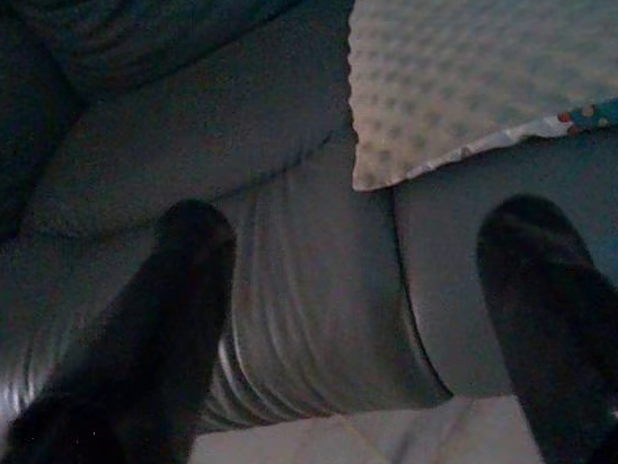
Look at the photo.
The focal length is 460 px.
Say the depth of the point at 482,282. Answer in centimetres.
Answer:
It's roughly 10.1 centimetres from the lens.
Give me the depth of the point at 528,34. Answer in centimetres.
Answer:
That's 28.7 centimetres.
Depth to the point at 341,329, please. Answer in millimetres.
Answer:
Its depth is about 330 millimetres.
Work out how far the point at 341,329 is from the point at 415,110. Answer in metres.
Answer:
About 0.162 metres, straight-line.
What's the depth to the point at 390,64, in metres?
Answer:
I'd estimate 0.341 metres.
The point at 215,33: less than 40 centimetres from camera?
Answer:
no
